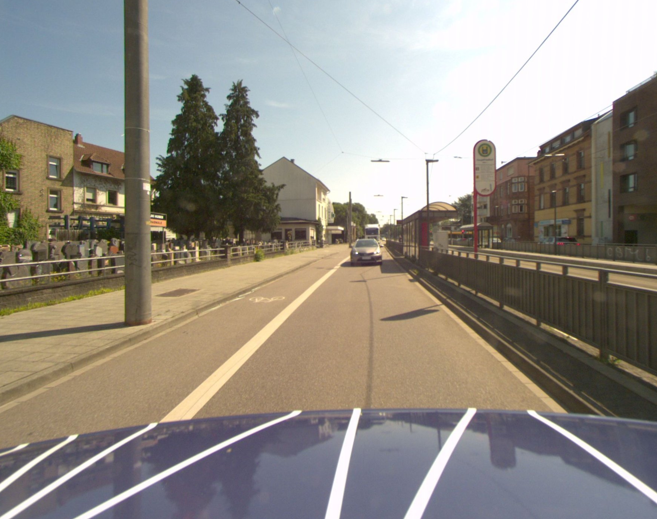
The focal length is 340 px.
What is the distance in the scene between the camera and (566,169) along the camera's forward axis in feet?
126

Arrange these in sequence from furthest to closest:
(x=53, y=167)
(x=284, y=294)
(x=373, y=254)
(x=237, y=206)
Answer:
(x=53, y=167) → (x=237, y=206) → (x=373, y=254) → (x=284, y=294)

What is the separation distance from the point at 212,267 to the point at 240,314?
7771 mm

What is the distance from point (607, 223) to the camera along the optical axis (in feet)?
104

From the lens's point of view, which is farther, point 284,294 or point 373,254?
point 373,254

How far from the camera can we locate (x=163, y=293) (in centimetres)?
1003

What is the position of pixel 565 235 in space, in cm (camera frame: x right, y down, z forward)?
(2900, -286, 3884)

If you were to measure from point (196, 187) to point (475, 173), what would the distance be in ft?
90.8

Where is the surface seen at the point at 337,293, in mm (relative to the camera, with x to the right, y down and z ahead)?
(310, 988, 10039)

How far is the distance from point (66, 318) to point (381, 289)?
7583 millimetres

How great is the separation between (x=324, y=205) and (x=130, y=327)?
170 feet

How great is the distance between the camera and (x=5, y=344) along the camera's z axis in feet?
18.2

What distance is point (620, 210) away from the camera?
1152 inches

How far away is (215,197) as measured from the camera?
2892cm

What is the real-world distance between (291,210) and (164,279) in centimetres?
4123

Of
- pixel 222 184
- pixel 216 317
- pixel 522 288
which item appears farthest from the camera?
pixel 222 184

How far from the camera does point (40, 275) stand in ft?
29.9

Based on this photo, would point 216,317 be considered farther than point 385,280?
No

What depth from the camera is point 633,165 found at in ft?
89.7

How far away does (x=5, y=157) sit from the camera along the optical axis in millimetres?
30542

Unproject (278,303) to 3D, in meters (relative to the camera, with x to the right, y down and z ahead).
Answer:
(-1.22, 1.12, 8.90)

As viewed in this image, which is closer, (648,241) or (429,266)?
(429,266)

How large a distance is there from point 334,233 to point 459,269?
70.0 meters
